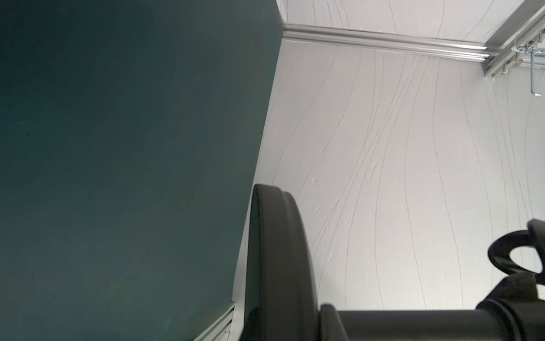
Between the spot at (185,305) and the spot at (108,30), the nearer to the camera turns out to be the spot at (108,30).
Measured from the camera, the spot at (45,228) is 9.3 inches away.
From where the picture was taken, the spot at (135,332) is about 14.9 inches away.
Along the camera's viewing axis, the spot at (451,119) is 29.6 inches out.
